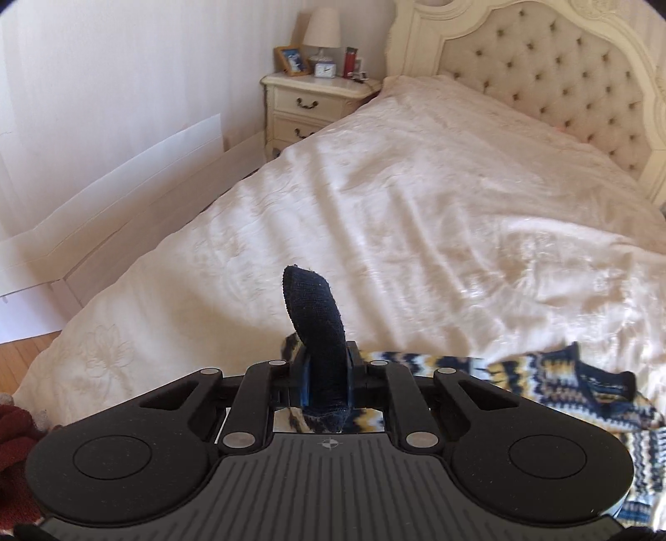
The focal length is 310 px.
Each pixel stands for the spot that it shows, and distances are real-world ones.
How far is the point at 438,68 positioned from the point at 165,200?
56.07 inches

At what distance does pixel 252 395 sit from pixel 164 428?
0.03 metres

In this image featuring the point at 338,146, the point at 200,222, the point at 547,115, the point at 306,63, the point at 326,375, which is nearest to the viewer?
the point at 326,375

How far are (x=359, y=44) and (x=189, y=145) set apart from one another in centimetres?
108.8

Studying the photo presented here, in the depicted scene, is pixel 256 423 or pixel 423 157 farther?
pixel 423 157

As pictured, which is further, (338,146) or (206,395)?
(338,146)

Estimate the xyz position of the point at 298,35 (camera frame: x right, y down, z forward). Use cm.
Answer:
(-16.9, -135.0, 134.7)

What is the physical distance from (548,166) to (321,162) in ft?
2.92

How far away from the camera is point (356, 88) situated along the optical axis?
1.26 meters

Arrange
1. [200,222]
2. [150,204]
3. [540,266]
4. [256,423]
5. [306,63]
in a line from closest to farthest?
[256,423] → [200,222] → [540,266] → [150,204] → [306,63]

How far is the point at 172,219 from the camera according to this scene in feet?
3.69

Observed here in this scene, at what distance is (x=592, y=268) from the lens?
513mm

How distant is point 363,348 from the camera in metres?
0.33

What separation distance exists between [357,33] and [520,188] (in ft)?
4.28

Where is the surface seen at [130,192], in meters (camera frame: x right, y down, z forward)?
(-0.692, -0.293, 0.894)

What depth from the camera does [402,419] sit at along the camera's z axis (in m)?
0.07

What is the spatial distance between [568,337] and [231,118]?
1466 millimetres

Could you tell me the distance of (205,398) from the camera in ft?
0.25

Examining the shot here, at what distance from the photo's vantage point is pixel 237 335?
1.026 feet

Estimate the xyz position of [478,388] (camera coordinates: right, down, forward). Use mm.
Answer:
(44, 33, 80)

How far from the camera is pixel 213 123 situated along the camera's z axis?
1140 mm

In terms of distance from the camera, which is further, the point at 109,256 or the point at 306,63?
the point at 306,63

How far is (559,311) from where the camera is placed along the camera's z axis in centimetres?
40.6
